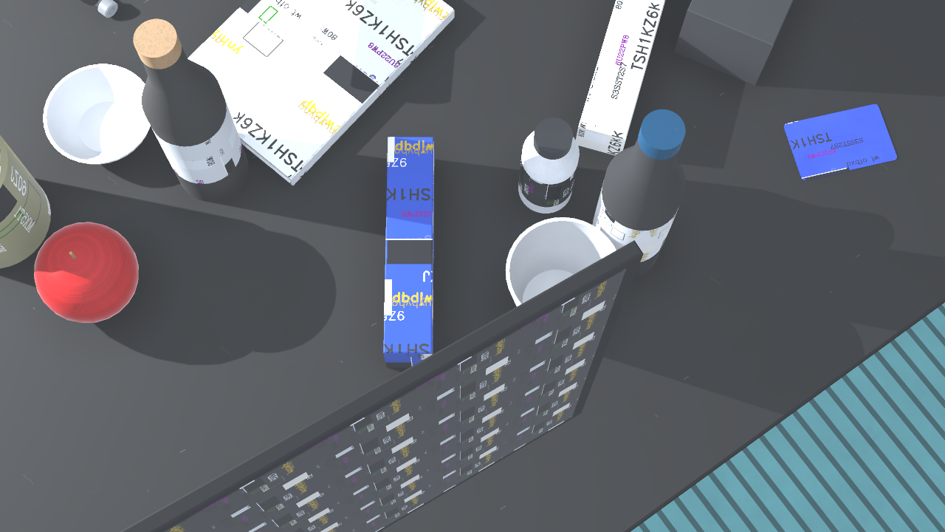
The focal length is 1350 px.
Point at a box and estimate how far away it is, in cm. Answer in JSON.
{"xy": [409, 251], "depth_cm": 107.3}
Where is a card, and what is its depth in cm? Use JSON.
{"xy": [839, 142], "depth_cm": 115.7}
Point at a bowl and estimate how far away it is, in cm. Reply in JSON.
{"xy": [96, 114], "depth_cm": 115.5}
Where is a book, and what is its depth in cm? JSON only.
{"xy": [312, 69], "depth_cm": 115.9}
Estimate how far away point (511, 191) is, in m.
1.140
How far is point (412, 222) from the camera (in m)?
1.081
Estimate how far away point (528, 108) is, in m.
1.165
